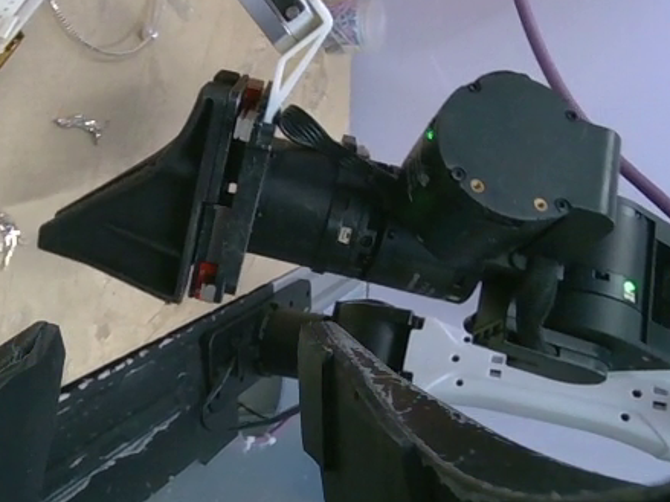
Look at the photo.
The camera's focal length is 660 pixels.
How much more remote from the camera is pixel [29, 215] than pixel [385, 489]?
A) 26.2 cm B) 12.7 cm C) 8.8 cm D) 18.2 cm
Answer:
A
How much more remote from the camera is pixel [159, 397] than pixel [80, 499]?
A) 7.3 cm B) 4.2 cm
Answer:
A
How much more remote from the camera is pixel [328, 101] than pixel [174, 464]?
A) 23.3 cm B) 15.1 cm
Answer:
A
